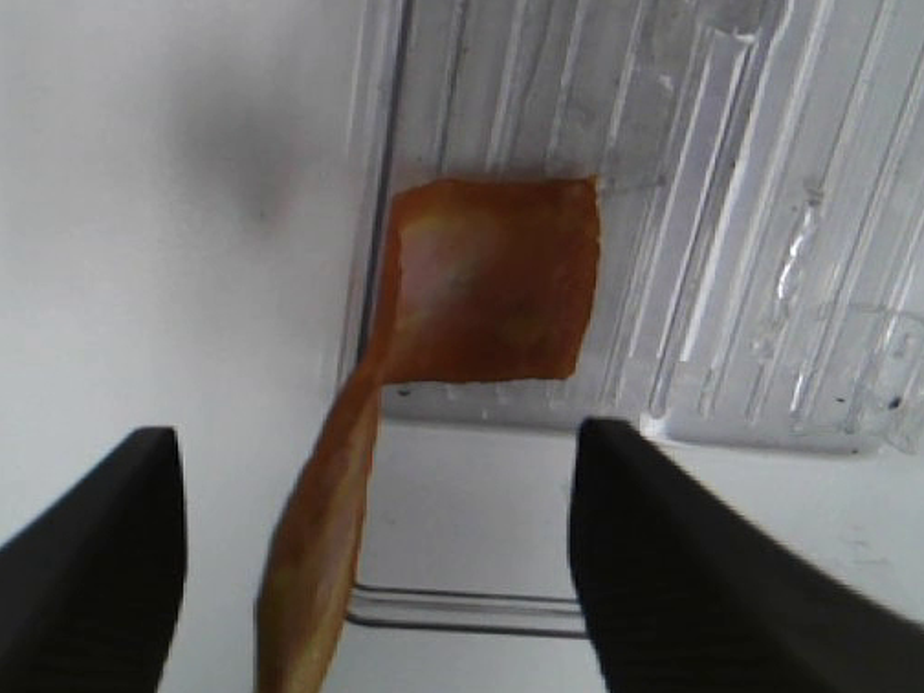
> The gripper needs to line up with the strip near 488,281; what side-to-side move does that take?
2.3 cm to the right to line up with the strip near 488,281.
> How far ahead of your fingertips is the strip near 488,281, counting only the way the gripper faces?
Approximately 6.1 cm.
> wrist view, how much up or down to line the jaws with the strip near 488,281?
I'd say 0.4 cm up.
